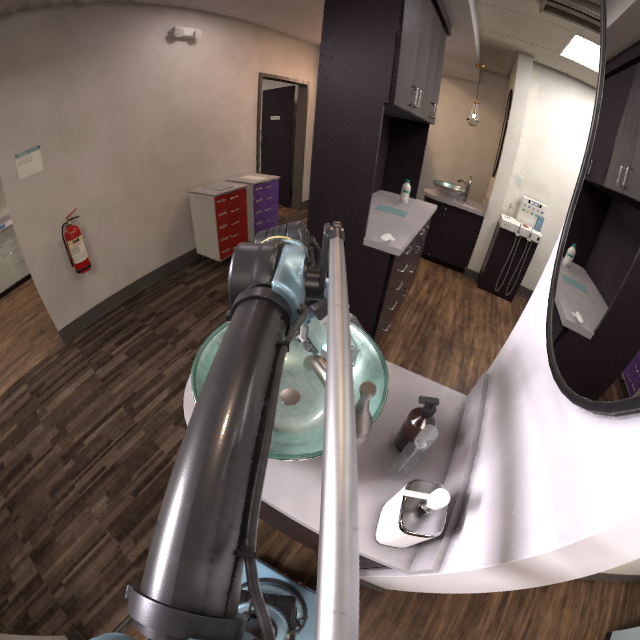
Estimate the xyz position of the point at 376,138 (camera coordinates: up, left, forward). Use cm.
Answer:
(81.5, -25.4, 108.4)

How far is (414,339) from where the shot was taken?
2.243m

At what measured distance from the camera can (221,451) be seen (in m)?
0.150

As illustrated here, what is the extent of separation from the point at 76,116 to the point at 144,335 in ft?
6.237

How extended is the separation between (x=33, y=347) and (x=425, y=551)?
126.61 inches

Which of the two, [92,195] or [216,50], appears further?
[216,50]

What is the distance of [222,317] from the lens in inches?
89.58

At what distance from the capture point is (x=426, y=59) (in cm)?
108.8

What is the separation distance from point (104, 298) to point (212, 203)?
1373mm

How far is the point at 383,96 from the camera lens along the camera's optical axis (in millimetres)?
950

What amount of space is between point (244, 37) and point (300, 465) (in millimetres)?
3780

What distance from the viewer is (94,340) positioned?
190.8cm

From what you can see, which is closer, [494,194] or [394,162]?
[394,162]

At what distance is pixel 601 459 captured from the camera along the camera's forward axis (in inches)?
5.97

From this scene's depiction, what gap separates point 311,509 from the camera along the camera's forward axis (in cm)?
51.9

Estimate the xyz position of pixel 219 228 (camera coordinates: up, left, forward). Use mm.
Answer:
(901, 990, 2590)

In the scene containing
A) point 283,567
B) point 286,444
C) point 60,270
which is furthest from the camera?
point 60,270

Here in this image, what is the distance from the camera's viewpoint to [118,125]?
1529mm

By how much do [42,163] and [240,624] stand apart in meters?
2.574

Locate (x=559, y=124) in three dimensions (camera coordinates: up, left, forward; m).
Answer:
(2.066, -2.531, 1.724)

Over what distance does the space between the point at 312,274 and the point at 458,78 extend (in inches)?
178.28

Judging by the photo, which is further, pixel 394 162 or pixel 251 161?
pixel 251 161

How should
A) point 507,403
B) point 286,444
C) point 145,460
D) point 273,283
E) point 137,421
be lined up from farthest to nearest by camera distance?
point 137,421, point 145,460, point 286,444, point 507,403, point 273,283
